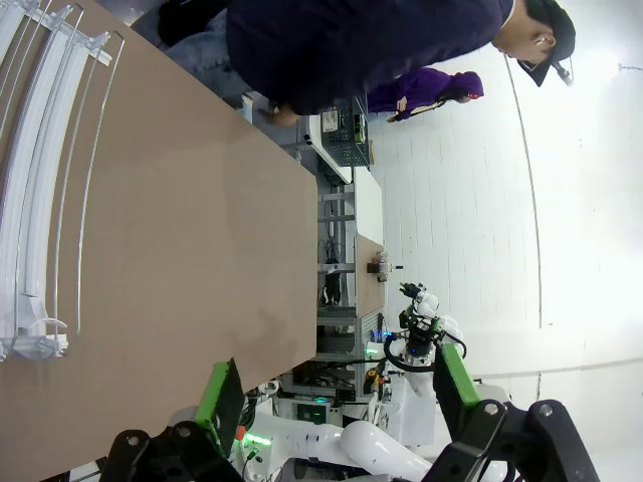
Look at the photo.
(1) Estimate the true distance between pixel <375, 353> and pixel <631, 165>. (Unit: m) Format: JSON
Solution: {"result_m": 3.93}
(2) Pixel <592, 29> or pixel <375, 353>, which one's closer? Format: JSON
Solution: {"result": "pixel <375, 353>"}
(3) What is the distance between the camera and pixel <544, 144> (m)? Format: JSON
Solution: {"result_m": 3.77}
